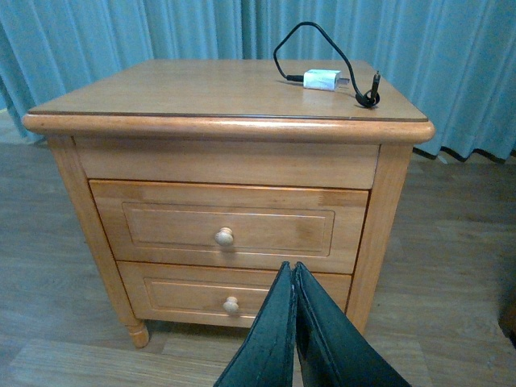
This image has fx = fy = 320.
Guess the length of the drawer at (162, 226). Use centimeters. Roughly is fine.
It's 37 centimeters long.
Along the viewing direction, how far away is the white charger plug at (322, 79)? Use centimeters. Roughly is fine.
46 centimeters or so.
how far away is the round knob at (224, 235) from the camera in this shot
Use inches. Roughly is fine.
I'd say 17 inches.
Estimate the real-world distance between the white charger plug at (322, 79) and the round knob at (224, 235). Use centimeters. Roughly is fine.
My estimate is 26 centimeters.
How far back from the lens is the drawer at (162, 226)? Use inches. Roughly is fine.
18 inches.
